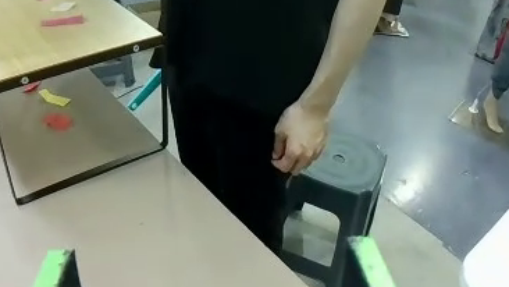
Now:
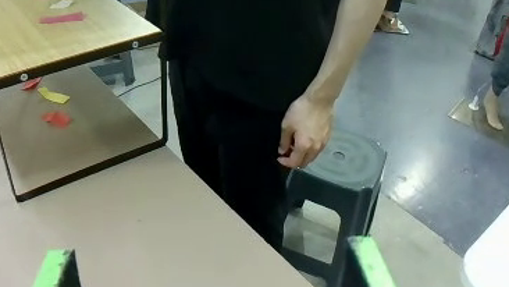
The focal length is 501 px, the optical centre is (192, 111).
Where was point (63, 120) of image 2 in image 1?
[63, 123]
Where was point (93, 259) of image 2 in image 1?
[94, 262]
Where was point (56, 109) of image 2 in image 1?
[57, 112]
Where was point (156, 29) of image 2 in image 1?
[157, 33]
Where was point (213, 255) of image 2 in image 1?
[213, 259]
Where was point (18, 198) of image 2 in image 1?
[19, 201]
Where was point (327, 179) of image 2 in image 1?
[327, 181]
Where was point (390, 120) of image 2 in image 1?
[389, 123]
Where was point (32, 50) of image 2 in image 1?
[33, 53]
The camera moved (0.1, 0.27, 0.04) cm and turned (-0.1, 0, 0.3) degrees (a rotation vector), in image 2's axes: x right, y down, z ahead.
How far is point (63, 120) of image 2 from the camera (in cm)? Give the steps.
Match in image 1: (63, 123)
Lens distortion: small
Corrected for the turn = (63, 123) rotated by (0.1, 0, -0.3) degrees = (63, 123)
Disparity in y = 123 − 120 = 3 px, too small to triangulate
Depth by eye ≈ 69.1 cm
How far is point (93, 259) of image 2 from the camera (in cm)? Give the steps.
Match in image 1: (94, 262)
Lens distortion: too large to triangulate
Depth by eye ≈ 49.1 cm
